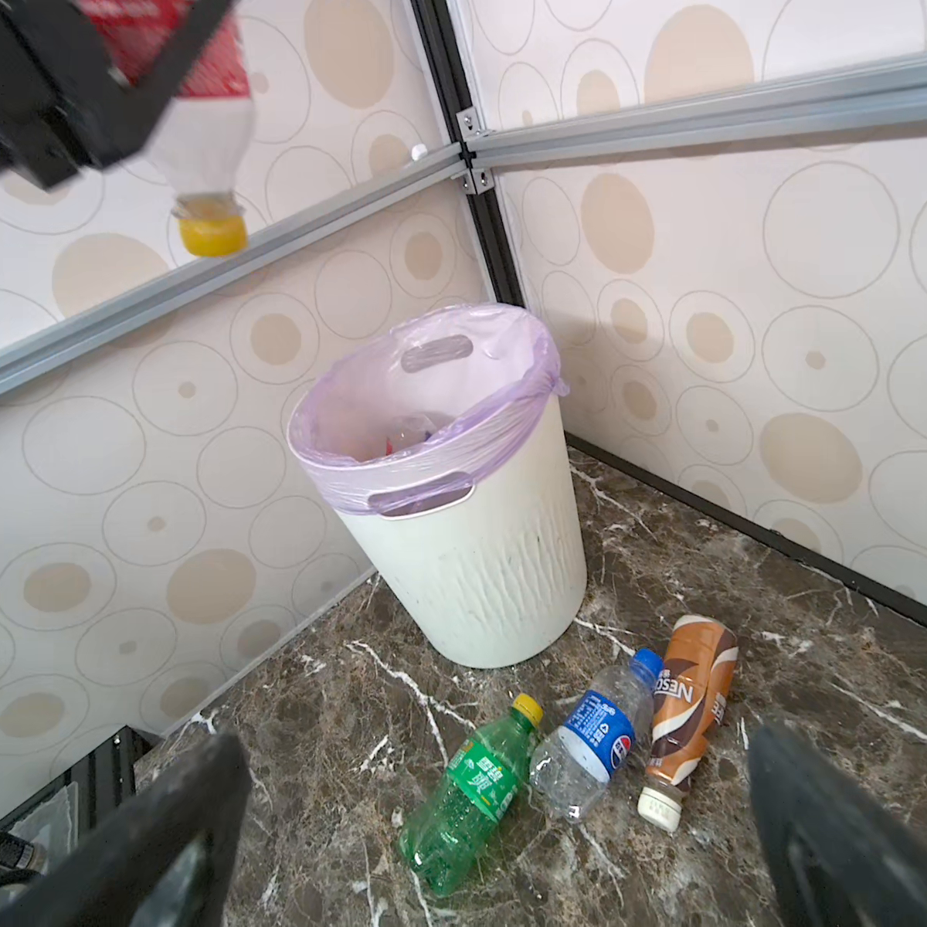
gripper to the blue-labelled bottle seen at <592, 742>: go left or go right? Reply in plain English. Relative to my fingers, the blue-labelled bottle seen at <592, 742> is on my right.
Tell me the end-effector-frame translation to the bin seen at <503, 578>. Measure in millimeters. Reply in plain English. In the end effector's own frame, reaching the bin seen at <503, 578> takes a move of 10 mm to the right, 229 mm down and 331 mm forward.
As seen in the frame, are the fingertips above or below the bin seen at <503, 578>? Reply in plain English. In the frame, the fingertips are below the bin seen at <503, 578>.
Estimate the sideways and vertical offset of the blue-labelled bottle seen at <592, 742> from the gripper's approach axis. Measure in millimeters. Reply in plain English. To center the blue-labelled bottle seen at <592, 742> on the tool axis, the gripper moves 83 mm to the right and 311 mm down.
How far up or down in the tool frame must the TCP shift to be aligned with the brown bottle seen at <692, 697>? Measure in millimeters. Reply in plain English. The gripper's vertical error to the brown bottle seen at <692, 697>, expressed in its own frame, is 282 mm down.
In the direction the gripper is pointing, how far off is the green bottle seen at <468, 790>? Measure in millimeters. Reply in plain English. Along the tool axis, the green bottle seen at <468, 790> sits beyond the tool tip by 214 mm.
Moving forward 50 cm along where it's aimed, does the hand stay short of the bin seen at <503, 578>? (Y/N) N
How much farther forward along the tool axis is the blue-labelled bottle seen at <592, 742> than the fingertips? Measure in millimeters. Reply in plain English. Measured along the approach axis, the fingertips are short of the blue-labelled bottle seen at <592, 742> by 229 mm.
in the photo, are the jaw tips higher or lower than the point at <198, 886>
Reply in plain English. In the photo, the jaw tips appear higher than the point at <198, 886>.
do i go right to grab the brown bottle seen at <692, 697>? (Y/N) Y
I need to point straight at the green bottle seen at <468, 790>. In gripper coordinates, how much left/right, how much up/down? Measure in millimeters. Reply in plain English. Aligning the claw with the green bottle seen at <468, 790> in gripper coordinates takes 22 mm to the left and 347 mm down.
